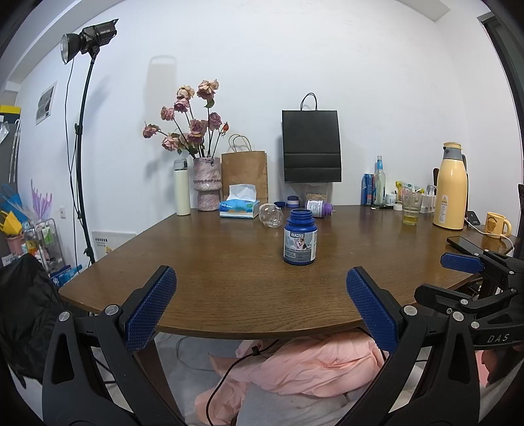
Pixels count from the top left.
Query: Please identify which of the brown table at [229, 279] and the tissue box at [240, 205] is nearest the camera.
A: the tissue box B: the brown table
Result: B: the brown table
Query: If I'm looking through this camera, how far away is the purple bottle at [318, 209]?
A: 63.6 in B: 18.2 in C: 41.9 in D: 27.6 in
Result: D: 27.6 in
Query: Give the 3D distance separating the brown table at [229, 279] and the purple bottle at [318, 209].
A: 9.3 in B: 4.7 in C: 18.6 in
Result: C: 18.6 in
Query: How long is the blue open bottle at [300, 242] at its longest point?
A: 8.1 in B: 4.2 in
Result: B: 4.2 in
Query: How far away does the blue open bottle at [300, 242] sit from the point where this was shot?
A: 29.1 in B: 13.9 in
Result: B: 13.9 in
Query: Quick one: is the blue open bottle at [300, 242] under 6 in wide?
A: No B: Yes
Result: B: Yes
